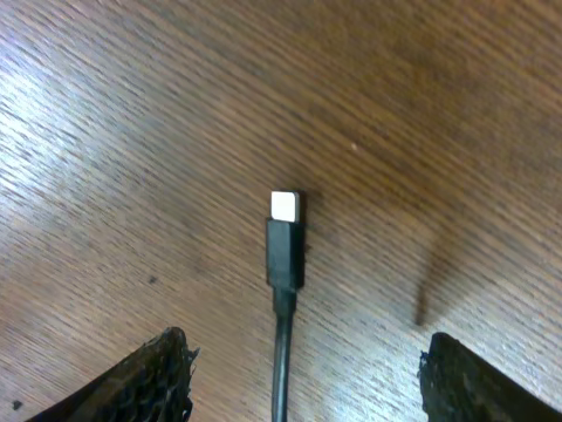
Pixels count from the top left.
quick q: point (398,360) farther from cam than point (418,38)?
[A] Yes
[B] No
[A] Yes
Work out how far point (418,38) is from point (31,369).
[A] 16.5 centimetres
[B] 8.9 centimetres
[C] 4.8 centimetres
[A] 16.5 centimetres
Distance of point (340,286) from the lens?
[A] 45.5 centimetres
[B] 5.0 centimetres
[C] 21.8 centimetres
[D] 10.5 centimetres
[D] 10.5 centimetres
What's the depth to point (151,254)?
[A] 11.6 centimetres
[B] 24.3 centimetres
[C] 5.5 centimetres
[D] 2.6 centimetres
[A] 11.6 centimetres
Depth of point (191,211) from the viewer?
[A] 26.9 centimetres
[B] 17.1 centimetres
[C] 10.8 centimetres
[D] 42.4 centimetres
[C] 10.8 centimetres
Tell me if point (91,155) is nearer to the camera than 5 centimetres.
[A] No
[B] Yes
[A] No
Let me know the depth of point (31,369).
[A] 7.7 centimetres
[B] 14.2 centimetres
[B] 14.2 centimetres
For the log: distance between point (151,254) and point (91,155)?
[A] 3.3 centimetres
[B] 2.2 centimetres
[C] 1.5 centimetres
[A] 3.3 centimetres
